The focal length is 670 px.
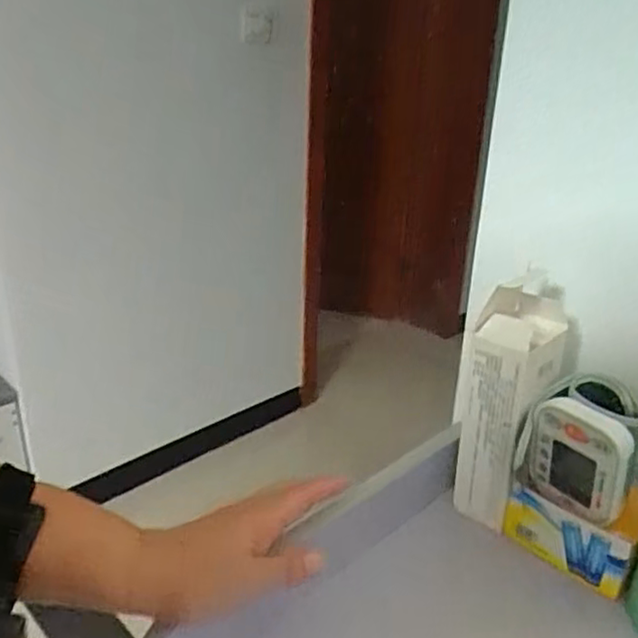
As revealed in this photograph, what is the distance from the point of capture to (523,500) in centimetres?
47.4

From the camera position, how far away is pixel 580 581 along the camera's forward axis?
18.31 inches

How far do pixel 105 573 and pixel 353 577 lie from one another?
179 mm

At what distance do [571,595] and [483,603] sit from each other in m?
0.059

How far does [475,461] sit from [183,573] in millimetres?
238

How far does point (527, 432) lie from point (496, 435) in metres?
0.021

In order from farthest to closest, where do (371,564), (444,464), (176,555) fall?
(444,464) > (371,564) > (176,555)

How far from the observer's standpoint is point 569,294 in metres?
0.539

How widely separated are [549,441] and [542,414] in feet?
0.072

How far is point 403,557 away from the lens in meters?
0.491

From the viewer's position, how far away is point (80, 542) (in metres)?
0.357

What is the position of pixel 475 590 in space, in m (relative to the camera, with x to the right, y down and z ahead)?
(0.111, 0.192, 0.473)

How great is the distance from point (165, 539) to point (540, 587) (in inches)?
10.50

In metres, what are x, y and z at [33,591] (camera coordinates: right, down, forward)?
(-0.153, 0.146, 0.359)

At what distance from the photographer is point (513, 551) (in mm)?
494

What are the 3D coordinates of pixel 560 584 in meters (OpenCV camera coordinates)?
(0.169, 0.185, 0.467)

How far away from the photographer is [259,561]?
387 mm

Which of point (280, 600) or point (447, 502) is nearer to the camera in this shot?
point (280, 600)

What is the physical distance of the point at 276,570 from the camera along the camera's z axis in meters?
0.394

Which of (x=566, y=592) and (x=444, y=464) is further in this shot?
(x=444, y=464)

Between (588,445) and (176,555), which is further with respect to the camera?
(588,445)

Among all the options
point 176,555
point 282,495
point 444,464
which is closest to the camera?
point 176,555

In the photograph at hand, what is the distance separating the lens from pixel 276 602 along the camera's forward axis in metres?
0.440
